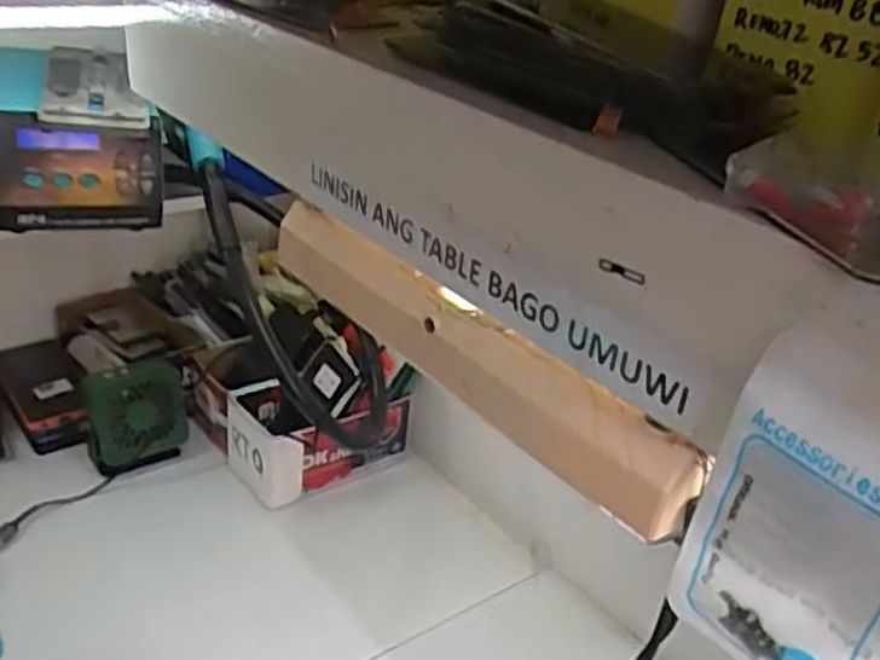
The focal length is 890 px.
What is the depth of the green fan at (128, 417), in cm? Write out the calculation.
Edges: (88, 428), (185, 402)
Physical span ≈ 11.3 cm
Span in the image = √((185 − 88)² + (428 − 402)²) = 100 px
Distance = focal length × physical span / span in the image = 890 × 11.3 / 100 = 100.6 cm
